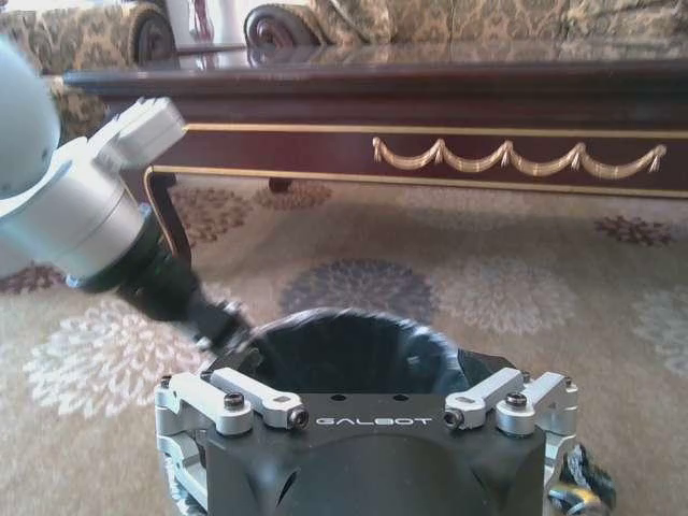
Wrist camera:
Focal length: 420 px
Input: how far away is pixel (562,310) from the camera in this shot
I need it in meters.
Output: The estimated depth of pixel (562,310) from the camera is 0.915 m.
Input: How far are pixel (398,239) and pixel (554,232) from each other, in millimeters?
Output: Taking depth into account, pixel (398,239) and pixel (554,232) are 462 mm apart.
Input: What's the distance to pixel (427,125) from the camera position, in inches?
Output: The distance between the lens and pixel (427,125) is 27.8 in.
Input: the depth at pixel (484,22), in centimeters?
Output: From the viewpoint of this photo, pixel (484,22) is 204.0 cm away.
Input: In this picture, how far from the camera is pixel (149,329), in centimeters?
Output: Along the camera's viewing axis, pixel (149,329) is 92.3 cm out.
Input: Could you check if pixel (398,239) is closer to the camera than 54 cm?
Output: No.
